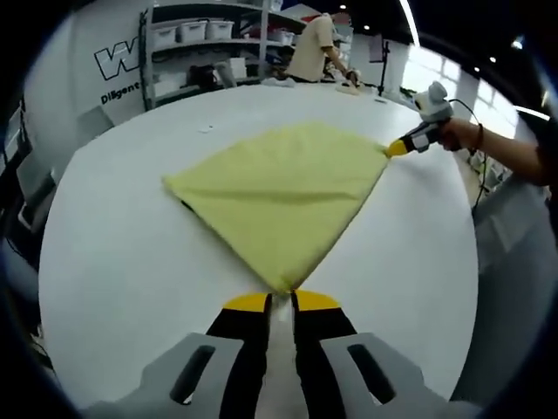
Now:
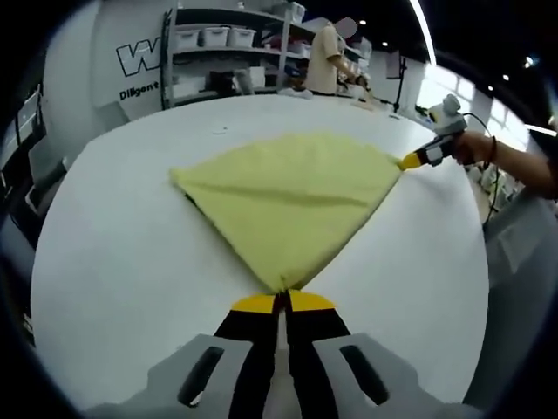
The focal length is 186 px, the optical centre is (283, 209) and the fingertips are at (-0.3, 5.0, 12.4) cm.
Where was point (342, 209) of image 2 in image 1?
[333, 203]
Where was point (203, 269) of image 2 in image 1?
[202, 272]
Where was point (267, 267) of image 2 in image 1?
[268, 267]
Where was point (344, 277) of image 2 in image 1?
[339, 271]
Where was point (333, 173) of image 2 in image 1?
[322, 167]
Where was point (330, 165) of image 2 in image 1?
[318, 158]
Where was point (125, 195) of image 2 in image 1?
[122, 208]
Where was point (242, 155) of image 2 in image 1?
[231, 156]
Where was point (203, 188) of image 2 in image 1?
[197, 192]
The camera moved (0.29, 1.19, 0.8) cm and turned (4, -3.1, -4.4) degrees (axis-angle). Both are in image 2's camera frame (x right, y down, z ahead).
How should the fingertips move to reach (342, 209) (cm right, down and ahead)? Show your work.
Match in image 1: (333, 203)
Lens distortion: too large to triangulate
Estimated depth ≈ 19.6 cm
Right of the camera ≈ 6.5 cm
Down from the camera ≈ 0.0 cm
Offset = (right, down, depth) - fingertips = (6.5, 0.0, 19.6) - (-0.3, 5.0, 12.4) = (6.8, -5.0, 7.2) cm
Between the fingers? no
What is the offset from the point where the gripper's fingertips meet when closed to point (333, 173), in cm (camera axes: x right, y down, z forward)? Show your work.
Match in image 1: (322, 167)
Lens distortion: small
Corrected for the turn = (322, 167) rotated by (-4, 3.1, 4.4) degrees = (335, 183)
Disparity in y = 183 - 173 = 10 px
Pixels from centre = 183 - 209 = -26 px
Depth = (focal length * move down - pixels from centre * move ahead) / disparity = (186 * 1.19 - (-26) * 0.8) / 10 = (221.34 - (-20.8)) / 10 = 242.14 / 10 = 24.2 cm
Right of the camera ≈ 6.8 cm
Down from the camera ≈ -4.9 cm
Offset = (right, down, depth) - fingertips = (6.8, -4.9, 24.2) - (-0.3, 5.0, 12.4) = (7.1, -9.9, 11.8) cm
Between the fingers? no
